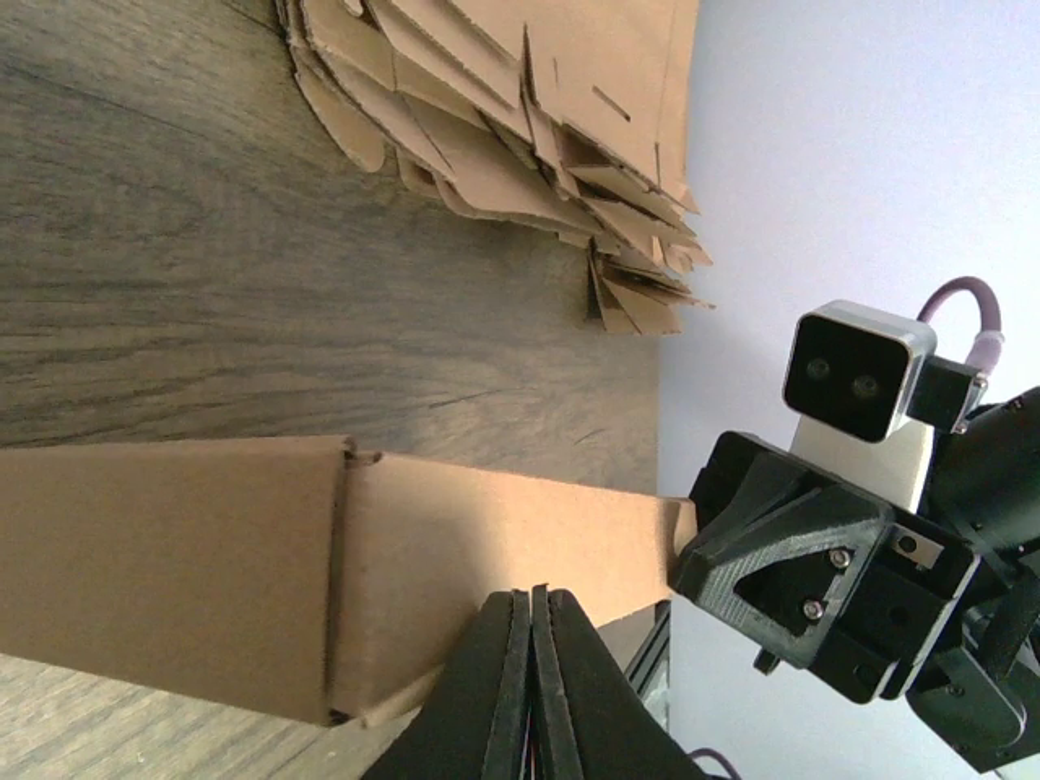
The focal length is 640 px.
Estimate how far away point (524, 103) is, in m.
0.311
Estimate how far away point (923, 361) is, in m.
0.220
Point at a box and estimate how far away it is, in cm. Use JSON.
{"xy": [290, 577], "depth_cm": 7.4}
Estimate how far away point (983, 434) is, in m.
0.274
